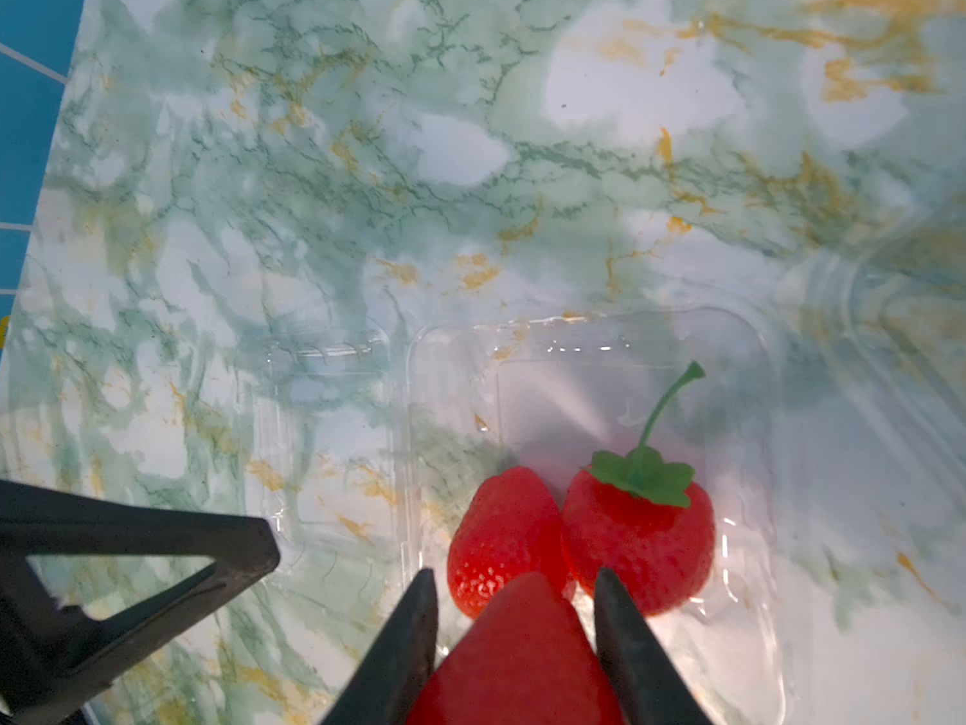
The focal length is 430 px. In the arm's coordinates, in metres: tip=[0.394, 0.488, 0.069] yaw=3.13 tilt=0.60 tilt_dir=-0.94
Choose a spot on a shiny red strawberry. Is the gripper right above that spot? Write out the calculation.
Shiny red strawberry: at (519, 672)
Spot straight below the gripper: (504, 593)
Offset right in the image ≈ 0.011 m
Offset up in the image ≈ 0.000 m
Image right, in the arm's axes = (cos(yaw), sin(yaw)) = (cos(3.13), sin(3.13)) = (-1.000, 0.012)
Image up, in the arm's axes = (-sin(yaw), cos(yaw)) = (-0.012, -1.000)
Move = offset right × image right + offset up × image up = 0.011 × (-1.000, 0.012) + 0.000 × (-0.012, -1.000) = (-0.011, 0.000) m
Target = tip + move = (0.394, 0.488) + (-0.011, 0.000) = (0.383, 0.488) m
Length of the move = √((-0.011)² + 0.000²) = 0.011 m
Lined up (within 0.02 m)? 0.011 < 0.02, so yes
